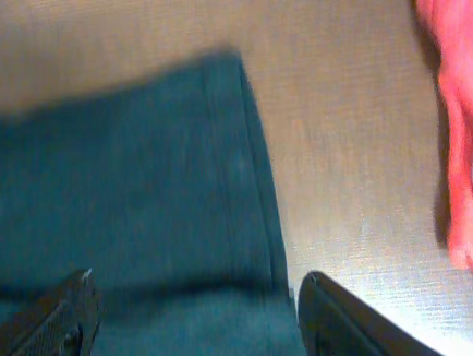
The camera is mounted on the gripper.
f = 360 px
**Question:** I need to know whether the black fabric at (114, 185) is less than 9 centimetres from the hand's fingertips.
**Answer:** nope

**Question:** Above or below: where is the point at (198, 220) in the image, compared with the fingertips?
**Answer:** above

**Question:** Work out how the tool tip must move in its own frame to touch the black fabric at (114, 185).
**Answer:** 5.7 centimetres left, 4.6 centimetres down, 14.0 centimetres forward

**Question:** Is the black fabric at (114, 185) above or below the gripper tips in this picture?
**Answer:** above

